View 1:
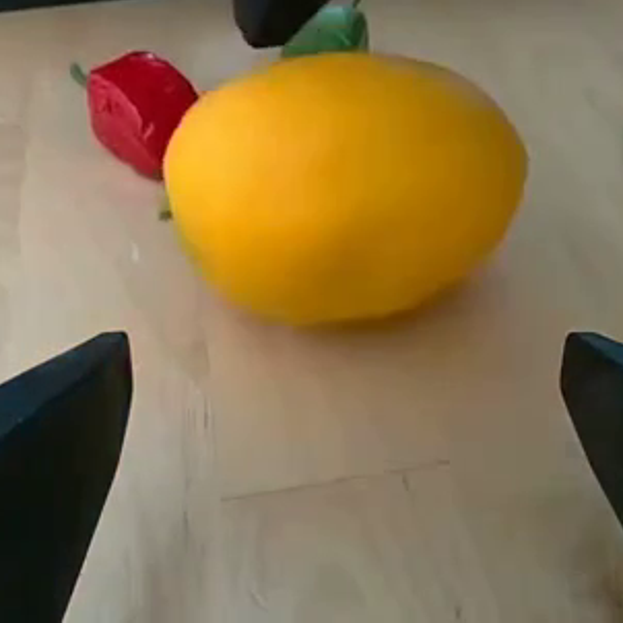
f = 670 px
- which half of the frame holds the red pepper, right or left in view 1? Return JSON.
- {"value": "left"}
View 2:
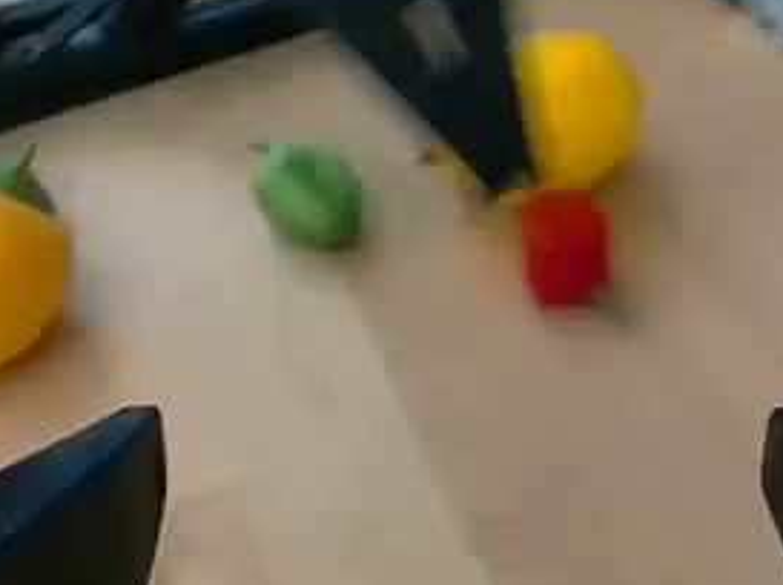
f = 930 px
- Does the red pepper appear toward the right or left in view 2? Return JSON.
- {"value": "right"}
